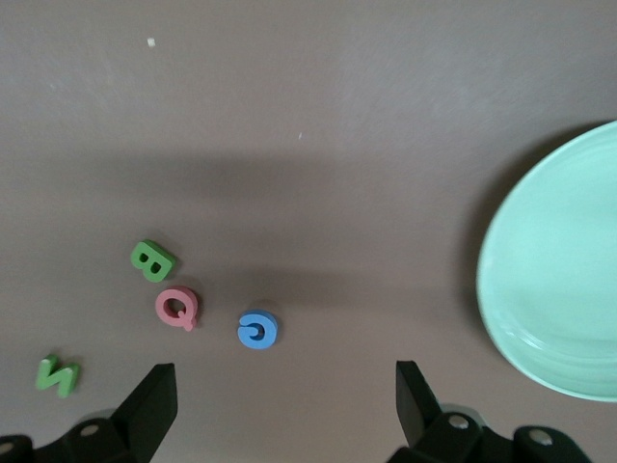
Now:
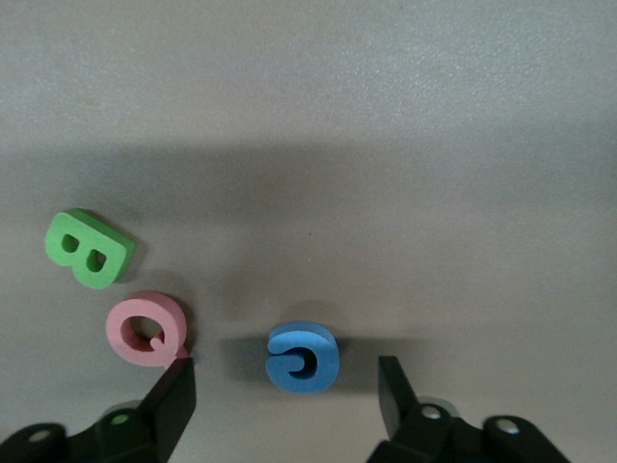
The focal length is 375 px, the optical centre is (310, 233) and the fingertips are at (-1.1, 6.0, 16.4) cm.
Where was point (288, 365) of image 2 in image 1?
[249, 332]
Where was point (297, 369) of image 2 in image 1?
[254, 335]
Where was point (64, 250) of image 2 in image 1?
[140, 261]
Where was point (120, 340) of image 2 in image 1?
[162, 310]
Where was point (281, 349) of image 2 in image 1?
[246, 323]
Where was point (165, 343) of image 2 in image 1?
[185, 314]
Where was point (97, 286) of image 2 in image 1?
[154, 281]
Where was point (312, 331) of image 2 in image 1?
[263, 315]
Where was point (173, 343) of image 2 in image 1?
[190, 315]
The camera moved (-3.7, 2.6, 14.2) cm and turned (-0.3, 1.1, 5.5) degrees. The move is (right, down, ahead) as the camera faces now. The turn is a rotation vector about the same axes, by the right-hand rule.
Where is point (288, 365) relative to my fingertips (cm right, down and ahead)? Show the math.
In image 1: (249, 332)
Lens distortion: small
With the camera's turn undone = (249, 332) rotated by (0.3, -1.1, -5.5) degrees = (251, 336)
Shift in x = 251 − 288 = -37 px
Pixels from centre = 251 − 310 = -59 px
Depth = (focal length × move right − pixels from centre × move ahead) / shift = (375 × (-3.7) − (-59) × 14.2) / (-37) = (-1387.5 − (-837.8)) / (-37) = -549.7 / (-37) = 14.9 cm
Right of the camera = (x − centre x) × depth / focal length = (288 − 310) × 14.9 / 375 = -0.9 cm
Down from the camera = (y − centre y) × depth / focal length = (365 − 233) × 14.9 / 375 = 5.2 cm
From the fingertips = (right, down, depth) − fingertips = (-0.9, 5.2, 14.9) − (-1.1, 6.0, 16.4) = (0.2, -0.8, -1.5) cm
Between the fingers? yes
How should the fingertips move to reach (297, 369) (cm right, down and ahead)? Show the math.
In image 1: (254, 335)
Lens distortion: small
With the camera's turn undone = (254, 335) rotated by (0.3, -1.1, -5.5) degrees = (257, 338)
Shift in x = 257 − 297 = -40 px
Pixels from centre = 257 − 310 = -53 px
Depth = (focal length × move right − pixels from centre × move ahead) / shift = (375 × (-3.7) − (-53) × 14.2) / (-40) = (-1387.5 − (-752.6)) / (-40) = -634.9 / (-40) = 15.9 cm
Right of the camera = (x − centre x) × depth / focal length = (297 − 310) × 15.9 / 375 = -0.6 cm
Down from the camera = (y − centre y) × depth / focal length = (369 − 233) × 15.9 / 375 = 5.8 cm
From the fingertips = (right, down, depth) − fingertips = (-0.6, 5.8, 15.9) − (-1.1, 6.0, 16.4) = (0.5, -0.2, -0.5) cm
Between the fingers? yes
